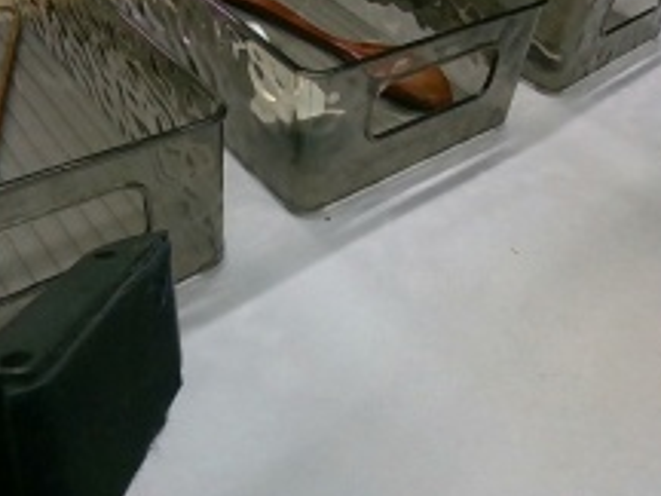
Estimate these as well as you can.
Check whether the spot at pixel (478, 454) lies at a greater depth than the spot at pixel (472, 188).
nope
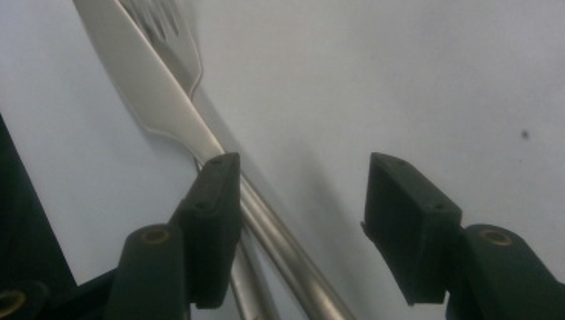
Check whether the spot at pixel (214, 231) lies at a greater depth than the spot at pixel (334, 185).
nope
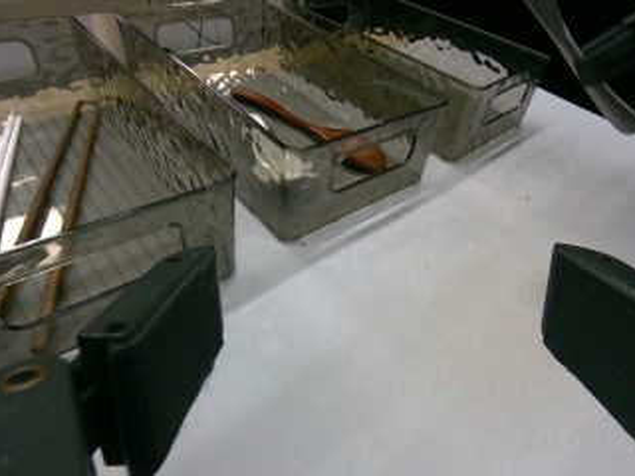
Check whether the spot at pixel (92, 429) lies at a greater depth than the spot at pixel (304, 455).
nope
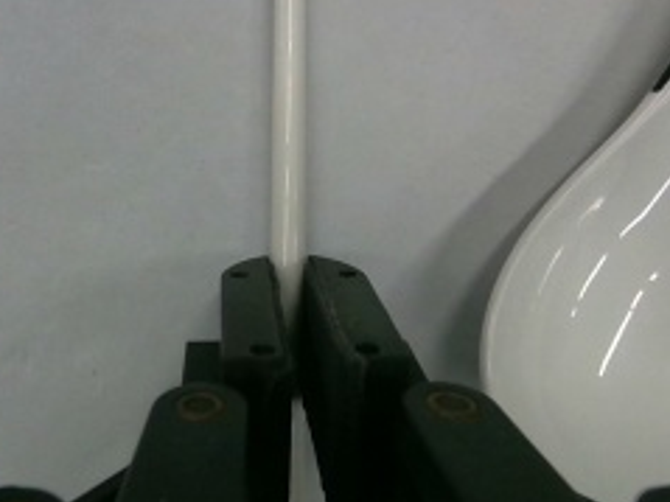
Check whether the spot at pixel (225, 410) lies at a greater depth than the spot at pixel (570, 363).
nope
